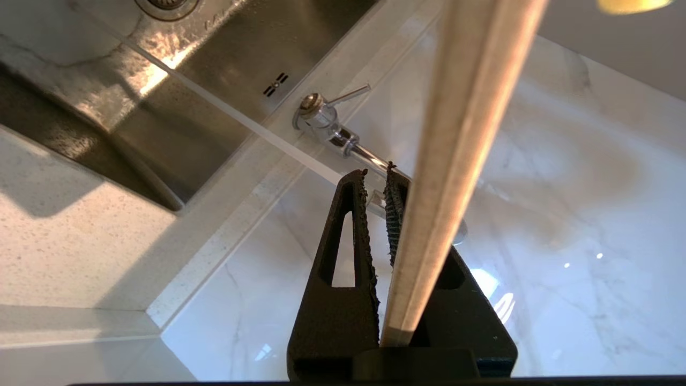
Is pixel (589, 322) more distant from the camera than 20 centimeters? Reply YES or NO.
YES
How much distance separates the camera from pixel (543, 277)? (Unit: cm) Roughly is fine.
Approx. 52 centimeters
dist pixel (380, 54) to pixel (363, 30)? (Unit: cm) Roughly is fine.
Approx. 8 centimeters
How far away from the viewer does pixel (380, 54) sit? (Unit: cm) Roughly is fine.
Approx. 68 centimeters
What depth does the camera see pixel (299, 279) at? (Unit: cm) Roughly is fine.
Approx. 56 centimeters
